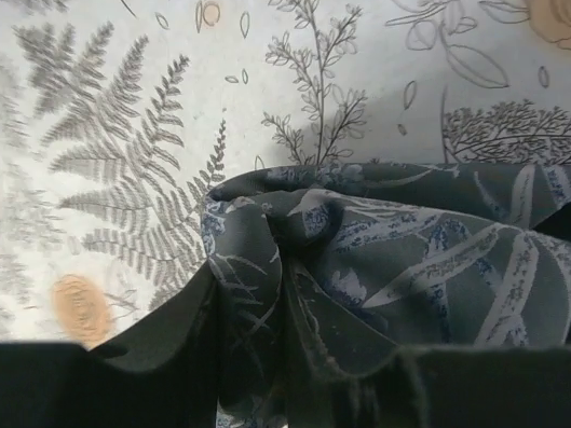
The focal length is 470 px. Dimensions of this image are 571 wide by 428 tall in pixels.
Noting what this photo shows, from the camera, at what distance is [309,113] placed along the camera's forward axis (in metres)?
0.164

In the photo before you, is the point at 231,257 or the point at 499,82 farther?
the point at 499,82

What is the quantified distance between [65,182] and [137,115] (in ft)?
0.183

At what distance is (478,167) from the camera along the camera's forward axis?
14.3 centimetres

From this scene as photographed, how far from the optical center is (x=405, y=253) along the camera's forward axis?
12.3cm

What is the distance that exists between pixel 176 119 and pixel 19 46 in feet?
0.289

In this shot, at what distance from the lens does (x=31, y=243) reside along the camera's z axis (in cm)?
23.3

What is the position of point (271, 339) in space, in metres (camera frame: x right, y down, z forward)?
(-0.004, 0.032, 0.118)

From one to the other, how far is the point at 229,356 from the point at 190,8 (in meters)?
0.126

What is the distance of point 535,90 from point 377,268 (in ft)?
0.236

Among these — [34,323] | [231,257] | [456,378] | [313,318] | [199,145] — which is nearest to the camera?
[456,378]

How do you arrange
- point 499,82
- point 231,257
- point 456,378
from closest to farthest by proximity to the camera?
point 456,378
point 231,257
point 499,82

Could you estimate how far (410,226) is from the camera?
0.125m

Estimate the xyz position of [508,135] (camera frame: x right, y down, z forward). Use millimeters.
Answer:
(67, -24, 144)

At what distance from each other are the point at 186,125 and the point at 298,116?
0.155ft

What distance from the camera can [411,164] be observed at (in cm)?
15.1

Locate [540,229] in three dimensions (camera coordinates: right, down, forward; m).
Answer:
(0.076, 0.004, 0.143)

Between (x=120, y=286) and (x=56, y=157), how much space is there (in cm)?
6.8

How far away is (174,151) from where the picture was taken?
18.8cm

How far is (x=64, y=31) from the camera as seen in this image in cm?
19.2

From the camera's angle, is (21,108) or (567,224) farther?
(21,108)

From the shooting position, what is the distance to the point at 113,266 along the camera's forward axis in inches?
8.54

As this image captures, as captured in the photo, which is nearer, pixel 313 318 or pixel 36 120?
pixel 313 318
